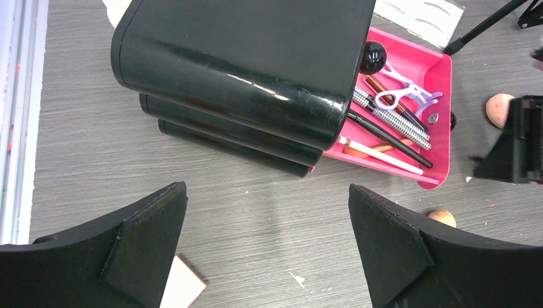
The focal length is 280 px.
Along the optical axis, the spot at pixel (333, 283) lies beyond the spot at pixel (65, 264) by twenty-eight centimetres.
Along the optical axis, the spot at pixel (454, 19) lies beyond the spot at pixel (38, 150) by ten centimetres.
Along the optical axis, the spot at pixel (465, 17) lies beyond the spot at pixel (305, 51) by twenty-six centimetres.
